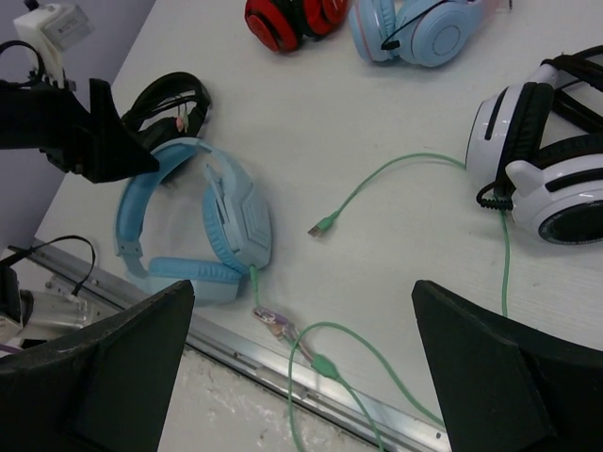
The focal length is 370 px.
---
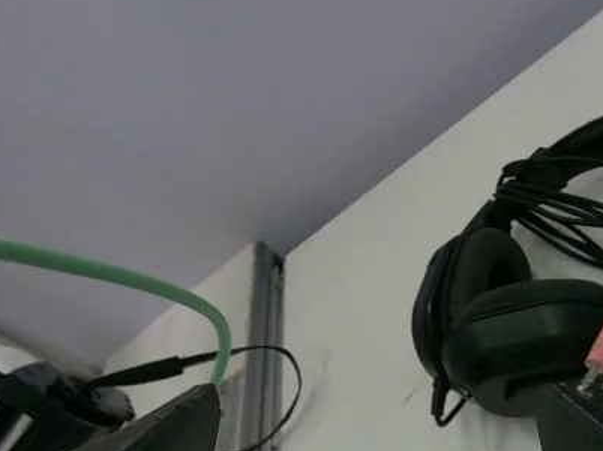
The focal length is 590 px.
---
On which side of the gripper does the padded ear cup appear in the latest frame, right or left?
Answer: right
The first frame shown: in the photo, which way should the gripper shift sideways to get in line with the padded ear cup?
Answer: right
